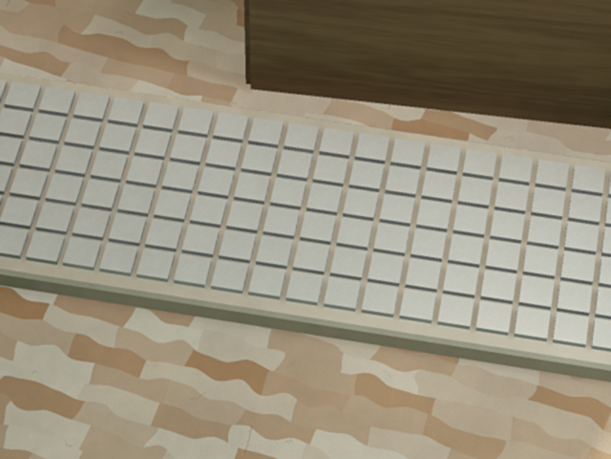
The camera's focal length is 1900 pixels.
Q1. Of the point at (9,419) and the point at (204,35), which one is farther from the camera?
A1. The point at (204,35) is the farther one.

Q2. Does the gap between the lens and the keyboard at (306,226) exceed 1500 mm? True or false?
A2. False.

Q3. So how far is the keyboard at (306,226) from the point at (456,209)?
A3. It comes to 78 mm.

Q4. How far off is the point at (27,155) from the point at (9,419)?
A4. 151 mm

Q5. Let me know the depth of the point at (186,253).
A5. The camera is 959 mm from the point at (186,253).

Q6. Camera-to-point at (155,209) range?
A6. I'd say 972 mm.

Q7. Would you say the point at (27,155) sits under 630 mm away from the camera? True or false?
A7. False.

